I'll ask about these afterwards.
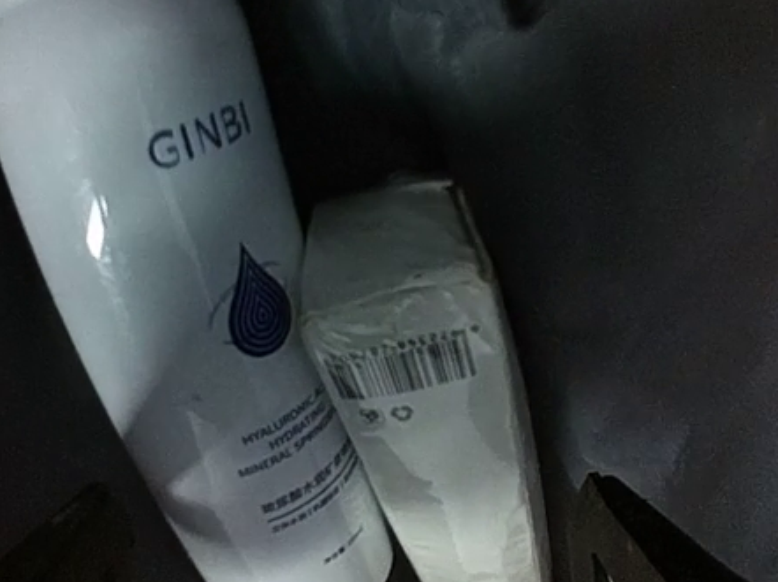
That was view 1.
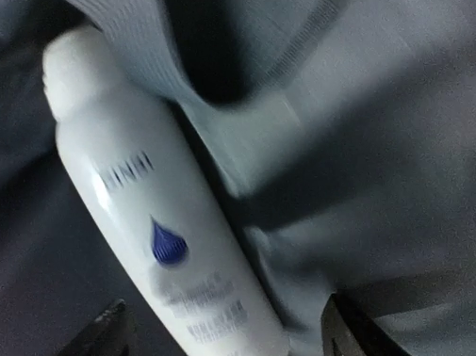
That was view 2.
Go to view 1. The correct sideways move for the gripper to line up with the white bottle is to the left.
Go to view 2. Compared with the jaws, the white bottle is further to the left in the image.
